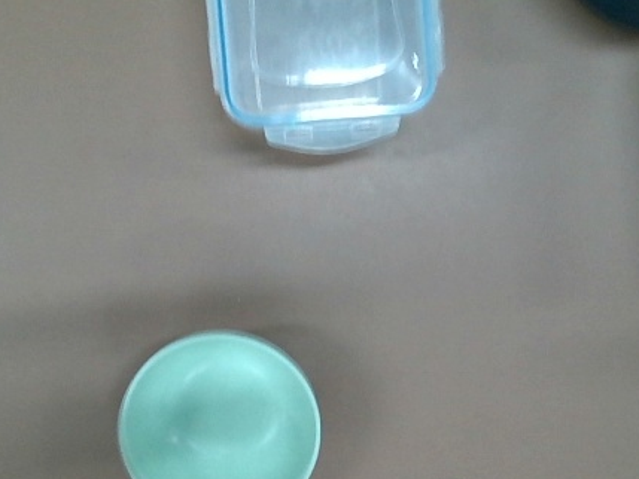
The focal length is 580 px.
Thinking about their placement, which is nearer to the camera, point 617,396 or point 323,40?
point 323,40

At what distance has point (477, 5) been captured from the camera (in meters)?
0.43

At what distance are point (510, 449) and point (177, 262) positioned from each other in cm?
29.0

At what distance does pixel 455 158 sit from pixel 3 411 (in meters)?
0.39

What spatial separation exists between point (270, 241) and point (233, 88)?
112 millimetres

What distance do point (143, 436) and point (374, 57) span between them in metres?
0.31

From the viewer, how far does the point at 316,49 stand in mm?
394

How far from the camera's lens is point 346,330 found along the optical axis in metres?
0.43

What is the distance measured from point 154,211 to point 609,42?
1.156 ft

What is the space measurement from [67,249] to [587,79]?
398mm

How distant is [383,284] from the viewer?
0.43 meters

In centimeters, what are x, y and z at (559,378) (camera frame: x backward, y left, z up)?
(-43.3, -18.2, -10.6)

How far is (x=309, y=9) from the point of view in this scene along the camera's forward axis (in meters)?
0.40

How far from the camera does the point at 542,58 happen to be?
16.89 inches

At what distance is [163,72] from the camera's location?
1.374 feet

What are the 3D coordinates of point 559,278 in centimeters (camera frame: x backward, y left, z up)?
(-43.2, -17.9, -3.0)

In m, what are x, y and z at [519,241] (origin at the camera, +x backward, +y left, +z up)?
(-0.431, -0.148, -0.002)

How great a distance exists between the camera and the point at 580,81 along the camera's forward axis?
0.43m

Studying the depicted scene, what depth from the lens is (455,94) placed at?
42.7 cm
